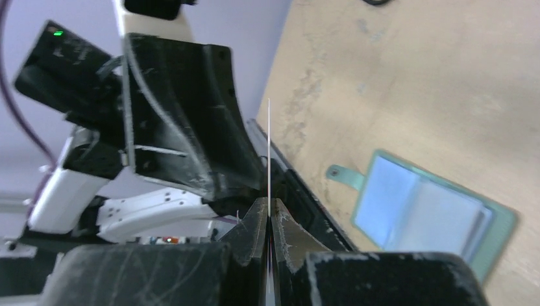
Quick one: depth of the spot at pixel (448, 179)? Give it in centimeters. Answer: 26.3 cm from the camera.
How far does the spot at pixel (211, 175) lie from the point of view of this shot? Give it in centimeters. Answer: It's roughly 16.7 cm from the lens.
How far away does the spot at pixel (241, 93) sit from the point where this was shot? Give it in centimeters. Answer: The spot at pixel (241, 93) sits about 71.3 cm away.
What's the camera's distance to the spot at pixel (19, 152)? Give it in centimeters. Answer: Depth: 61.1 cm.
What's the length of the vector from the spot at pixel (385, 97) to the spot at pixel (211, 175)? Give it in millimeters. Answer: About 267 mm.
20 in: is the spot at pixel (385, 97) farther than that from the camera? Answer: no
